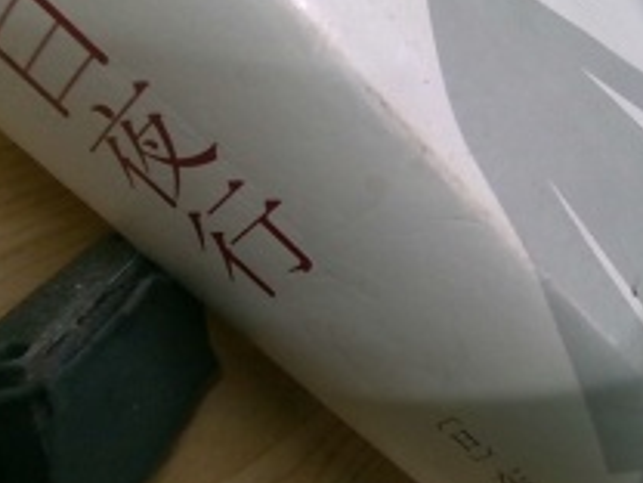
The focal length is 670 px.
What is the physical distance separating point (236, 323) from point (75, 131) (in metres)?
0.026

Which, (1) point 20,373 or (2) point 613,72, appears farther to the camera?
(2) point 613,72

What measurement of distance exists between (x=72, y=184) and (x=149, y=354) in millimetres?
20

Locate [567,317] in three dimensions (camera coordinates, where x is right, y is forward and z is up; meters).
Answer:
(0.025, 0.065, -0.008)

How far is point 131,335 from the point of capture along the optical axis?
2.85 inches

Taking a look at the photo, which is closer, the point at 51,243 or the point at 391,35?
the point at 391,35

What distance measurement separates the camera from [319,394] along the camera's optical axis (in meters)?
0.081

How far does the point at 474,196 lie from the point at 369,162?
0.010m

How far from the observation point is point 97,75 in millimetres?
63

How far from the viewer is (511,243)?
6.3 centimetres

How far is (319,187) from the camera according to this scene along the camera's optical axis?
6.2 centimetres

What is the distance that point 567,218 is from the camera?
69 mm

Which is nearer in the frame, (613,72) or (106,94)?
(106,94)

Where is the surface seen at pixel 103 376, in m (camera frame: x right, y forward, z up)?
(-0.020, 0.068, -0.013)

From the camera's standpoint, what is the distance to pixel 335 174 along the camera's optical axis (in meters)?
0.061

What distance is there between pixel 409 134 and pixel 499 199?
0.45 inches

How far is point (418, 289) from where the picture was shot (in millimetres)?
65

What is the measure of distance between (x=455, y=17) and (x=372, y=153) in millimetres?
22

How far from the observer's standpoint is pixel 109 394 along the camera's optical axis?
0.070 meters

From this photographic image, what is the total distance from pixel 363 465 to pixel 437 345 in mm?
50

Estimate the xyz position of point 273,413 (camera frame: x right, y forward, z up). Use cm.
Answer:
(-0.7, 10.3, -2.5)
